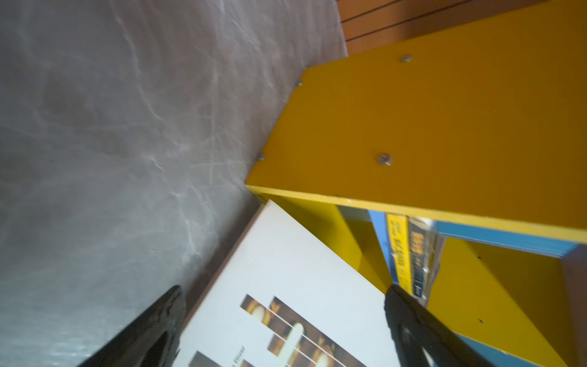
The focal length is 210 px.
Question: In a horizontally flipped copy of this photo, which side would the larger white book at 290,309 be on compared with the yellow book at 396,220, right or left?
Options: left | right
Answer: right

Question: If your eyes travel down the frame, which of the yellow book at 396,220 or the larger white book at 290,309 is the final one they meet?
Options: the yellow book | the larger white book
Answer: the larger white book

